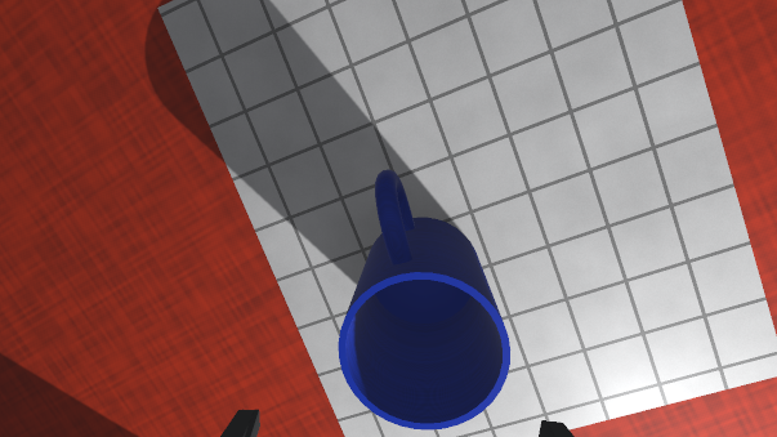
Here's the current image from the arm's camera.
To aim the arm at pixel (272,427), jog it 0.08 metres left and 0.15 metres down.
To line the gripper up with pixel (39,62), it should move 0.21 metres left and 0.09 metres up.
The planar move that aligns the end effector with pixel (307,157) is 0.05 metres left and 0.03 metres up.
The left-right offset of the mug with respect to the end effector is 0.02 metres right.
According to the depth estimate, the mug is 0.29 metres from the camera.
